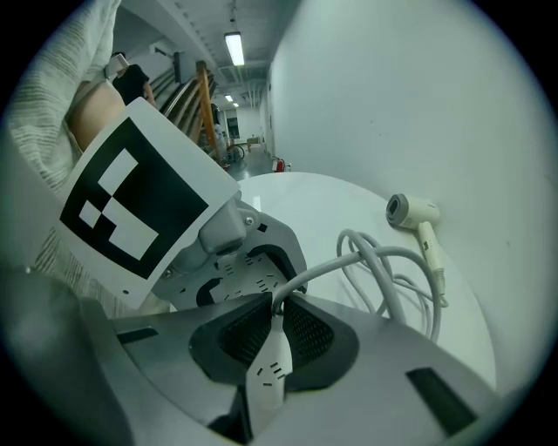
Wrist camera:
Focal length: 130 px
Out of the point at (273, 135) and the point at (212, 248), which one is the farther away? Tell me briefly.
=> The point at (273, 135) sits farther back.
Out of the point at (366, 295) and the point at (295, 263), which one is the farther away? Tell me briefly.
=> The point at (366, 295) sits farther back.
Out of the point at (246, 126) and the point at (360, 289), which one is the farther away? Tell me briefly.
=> The point at (246, 126) sits farther back.
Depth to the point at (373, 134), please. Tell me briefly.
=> That's 13.6 in.
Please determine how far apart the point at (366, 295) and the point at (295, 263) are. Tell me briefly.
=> Best guess: 4.9 in.
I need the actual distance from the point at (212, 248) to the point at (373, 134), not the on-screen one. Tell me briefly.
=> The distance is about 22.4 in.
